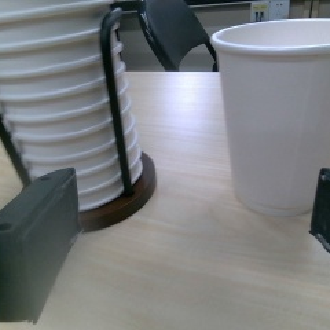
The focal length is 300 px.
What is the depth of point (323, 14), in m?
1.325
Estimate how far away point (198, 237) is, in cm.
18.6
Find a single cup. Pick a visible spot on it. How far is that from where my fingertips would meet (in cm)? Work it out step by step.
Where the fingertips would meet: pixel (192, 182), depth ≈ 11.2 cm
Single cup: pixel (296, 109), depth ≈ 14.8 cm
Ahead = object depth − fingertip depth = 14.8 − 11.2 = 3.6 cm
Right of the fingertips ≈ 5.5 cm
Down from the fingertips ≈ -3.4 cm
Straight-line distance = √(ahead² + right² + down²) = √(3.6² + 5.5² + (-3.4)²) = 7.4 cm
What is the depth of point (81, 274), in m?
0.171
